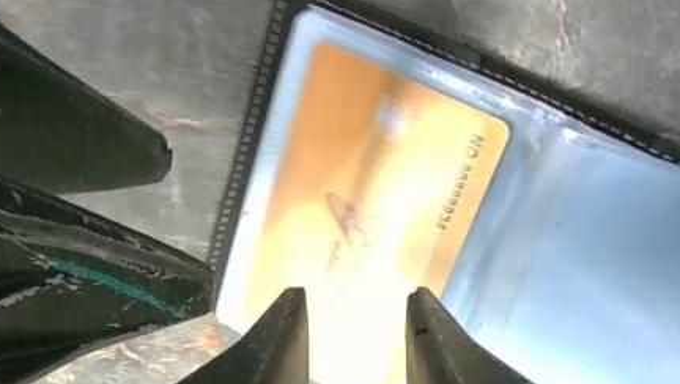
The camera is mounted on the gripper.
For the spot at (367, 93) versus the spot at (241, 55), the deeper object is the spot at (241, 55).
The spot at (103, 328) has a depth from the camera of 6 in.
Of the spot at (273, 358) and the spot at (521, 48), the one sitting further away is the spot at (521, 48).
